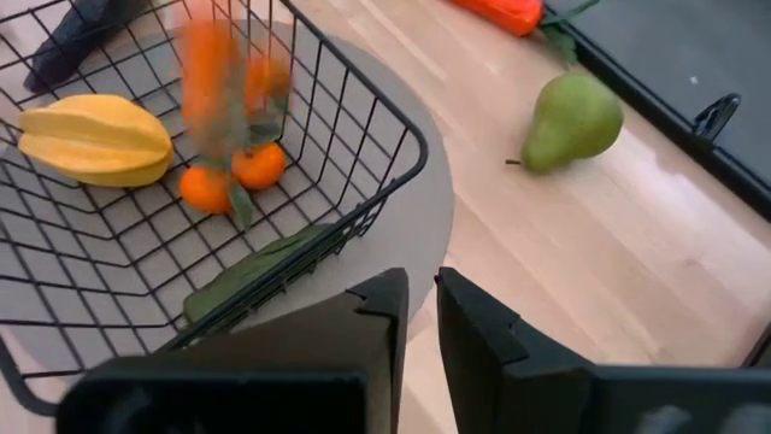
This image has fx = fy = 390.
camera frame is x right, y down, z forward. where is the eggplant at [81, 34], in cm? -> (-28.6, -17.3, 36.3)
the fingertips are the origin. camera axes are x right, y down, z forward. where is the green pear, in cm? -> (16.4, -9.7, 24.5)
